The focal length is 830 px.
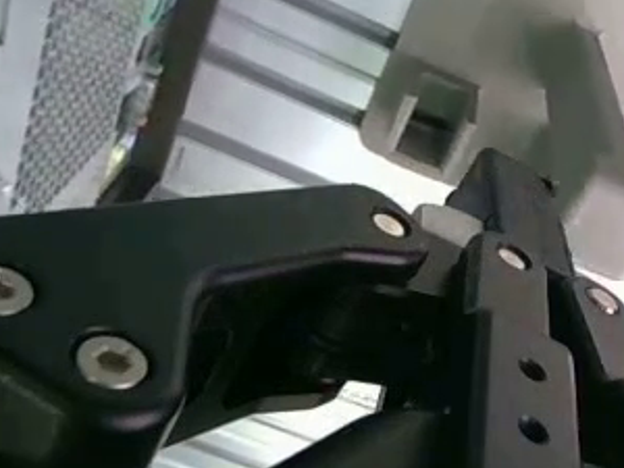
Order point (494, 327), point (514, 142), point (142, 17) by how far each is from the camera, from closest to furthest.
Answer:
point (494, 327)
point (142, 17)
point (514, 142)

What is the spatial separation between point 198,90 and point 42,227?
11.75 inches

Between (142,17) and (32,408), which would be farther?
(142,17)

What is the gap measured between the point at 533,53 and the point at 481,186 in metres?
0.20

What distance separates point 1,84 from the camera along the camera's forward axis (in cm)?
20.6

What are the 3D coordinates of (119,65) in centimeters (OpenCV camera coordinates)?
(-6.7, -5.9, 30.5)

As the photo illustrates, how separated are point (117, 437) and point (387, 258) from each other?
2.00 inches

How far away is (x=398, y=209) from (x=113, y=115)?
222 millimetres

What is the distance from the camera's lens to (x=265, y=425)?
1.545 ft

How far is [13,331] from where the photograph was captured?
3.00 inches

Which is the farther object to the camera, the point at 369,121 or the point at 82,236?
the point at 369,121

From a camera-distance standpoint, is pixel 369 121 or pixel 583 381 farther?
pixel 369 121

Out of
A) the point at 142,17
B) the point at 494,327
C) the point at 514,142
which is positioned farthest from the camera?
the point at 514,142

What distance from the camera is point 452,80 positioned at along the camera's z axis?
1.131 feet

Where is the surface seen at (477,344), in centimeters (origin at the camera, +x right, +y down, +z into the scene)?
(1.9, 1.3, 9.5)

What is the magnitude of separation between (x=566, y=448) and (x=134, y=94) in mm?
287

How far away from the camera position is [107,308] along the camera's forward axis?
0.271 ft

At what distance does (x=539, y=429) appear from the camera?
0.279 feet

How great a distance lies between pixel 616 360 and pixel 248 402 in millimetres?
51

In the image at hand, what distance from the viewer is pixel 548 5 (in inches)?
12.79

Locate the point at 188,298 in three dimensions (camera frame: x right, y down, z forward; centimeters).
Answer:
(-1.2, 0.7, 8.8)

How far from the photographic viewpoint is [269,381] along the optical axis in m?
0.11

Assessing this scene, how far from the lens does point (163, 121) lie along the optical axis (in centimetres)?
37.0
